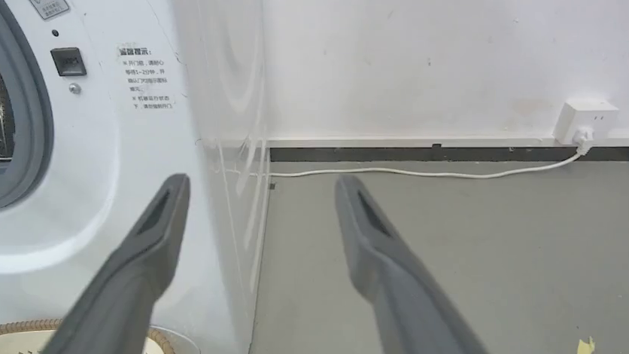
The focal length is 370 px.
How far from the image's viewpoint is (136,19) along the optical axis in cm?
21.6

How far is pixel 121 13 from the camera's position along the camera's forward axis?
0.213m

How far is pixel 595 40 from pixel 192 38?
846mm

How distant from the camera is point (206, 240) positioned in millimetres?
341

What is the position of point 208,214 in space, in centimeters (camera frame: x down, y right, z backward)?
(3.3, -9.5, -32.1)

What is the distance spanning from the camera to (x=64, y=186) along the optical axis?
0.327 meters

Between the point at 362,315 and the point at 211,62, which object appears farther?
the point at 362,315

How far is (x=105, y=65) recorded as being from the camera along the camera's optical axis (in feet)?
0.767

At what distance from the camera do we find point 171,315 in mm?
421

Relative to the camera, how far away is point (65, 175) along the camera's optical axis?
318 millimetres

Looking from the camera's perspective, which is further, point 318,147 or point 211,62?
point 318,147

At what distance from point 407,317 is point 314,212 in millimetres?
735

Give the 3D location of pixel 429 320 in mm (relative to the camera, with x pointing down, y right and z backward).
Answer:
(27, 21, -73)

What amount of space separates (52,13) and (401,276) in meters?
0.285

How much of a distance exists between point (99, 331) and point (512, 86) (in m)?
0.920

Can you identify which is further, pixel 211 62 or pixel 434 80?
pixel 434 80

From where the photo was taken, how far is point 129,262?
7.4 centimetres
